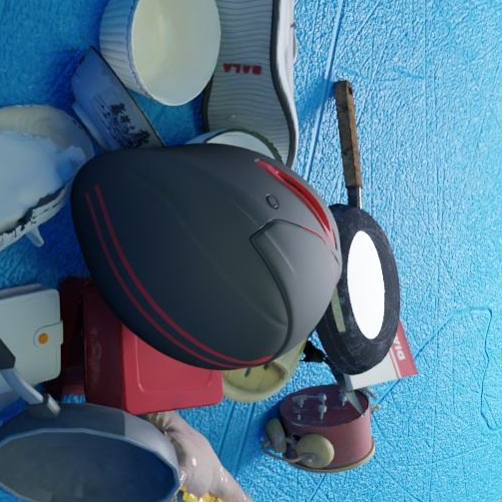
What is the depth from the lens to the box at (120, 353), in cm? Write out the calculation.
Opposite edges: (63, 337), (222, 374)
Actual size across the line of sight ≈ 15.8 cm
Size in the image = √((222 − 63)² + (374 − 337)²) = 163 px
Focal length ≈ 920 px
Distance = focal length × actual size / size in the image = 920 × 15.8 / 163 = 89.2 cm
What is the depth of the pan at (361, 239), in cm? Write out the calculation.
Opposite edges: (348, 81), (327, 363)
Actual size across the line of sight ≈ 33.1 cm
Size in the image = √((348 − 327)² + (363 − 81)²) = 283 px
Distance = focal length × actual size / size in the image = 920 × 33.1 / 283 = 107.6 cm
